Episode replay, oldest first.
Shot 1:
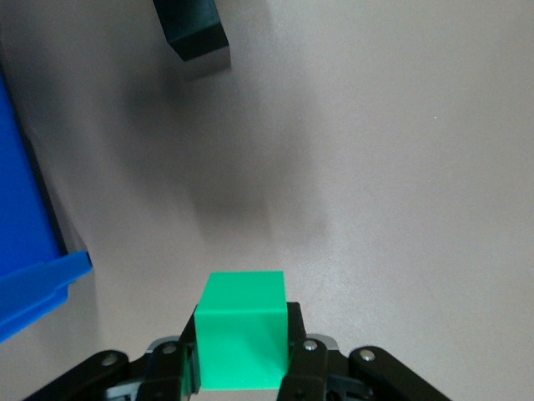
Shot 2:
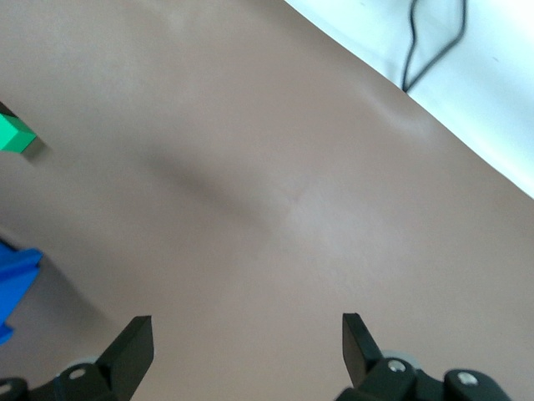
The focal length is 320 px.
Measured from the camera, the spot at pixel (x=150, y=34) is 0.456 m away.
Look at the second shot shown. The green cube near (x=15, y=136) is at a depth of 0.425 m.
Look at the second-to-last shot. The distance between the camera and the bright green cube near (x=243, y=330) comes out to 0.120 m.
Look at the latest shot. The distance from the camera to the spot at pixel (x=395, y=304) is 0.474 m.
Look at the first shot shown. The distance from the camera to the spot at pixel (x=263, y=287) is 0.138 m.
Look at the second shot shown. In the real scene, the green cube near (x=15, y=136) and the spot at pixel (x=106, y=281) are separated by 0.230 m, point to point.
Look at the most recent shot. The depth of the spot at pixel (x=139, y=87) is 0.458 m.
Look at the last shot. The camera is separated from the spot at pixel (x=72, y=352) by 0.468 m.
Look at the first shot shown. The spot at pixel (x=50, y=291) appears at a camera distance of 0.201 m.
